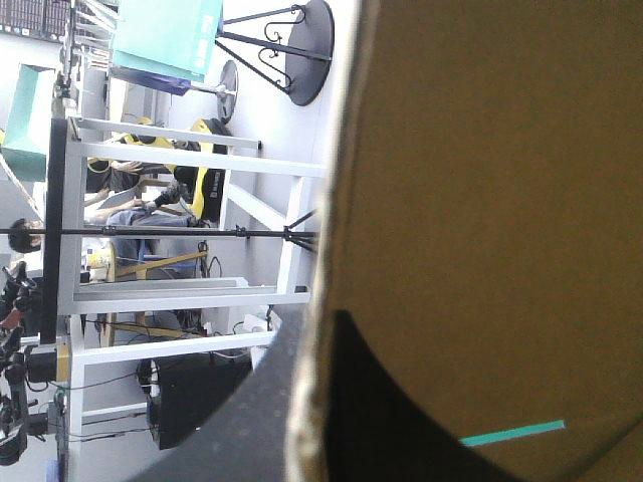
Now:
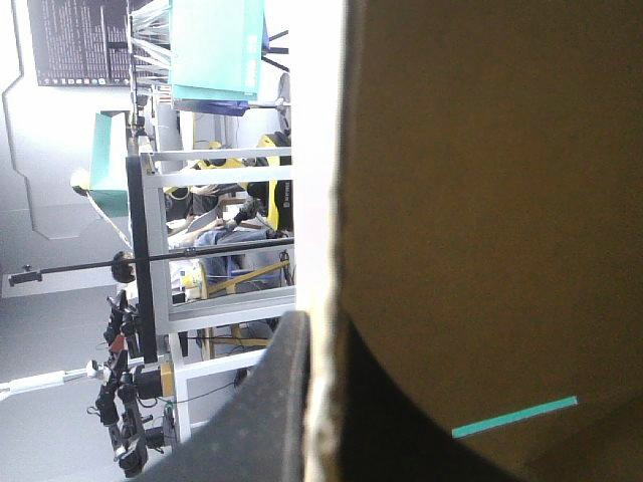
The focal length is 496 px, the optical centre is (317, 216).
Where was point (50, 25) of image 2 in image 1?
out of view
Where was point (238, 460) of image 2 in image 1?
on the gripper
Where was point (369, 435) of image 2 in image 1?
on the gripper
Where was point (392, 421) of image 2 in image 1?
on the gripper
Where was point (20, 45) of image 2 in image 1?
out of view
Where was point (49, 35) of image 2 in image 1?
out of view
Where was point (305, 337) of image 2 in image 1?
moved
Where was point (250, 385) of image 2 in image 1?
on the gripper
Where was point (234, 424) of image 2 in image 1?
on the gripper
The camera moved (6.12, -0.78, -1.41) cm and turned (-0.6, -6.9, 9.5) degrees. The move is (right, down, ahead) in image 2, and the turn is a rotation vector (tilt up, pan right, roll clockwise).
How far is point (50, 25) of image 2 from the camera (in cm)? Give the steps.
In image 1: out of view, so can't triangulate
Depth ≈ 388.8 cm
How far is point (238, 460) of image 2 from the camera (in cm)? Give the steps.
In image 1: it moves with the camera, so can't triangulate
Depth ≈ 6.2 cm
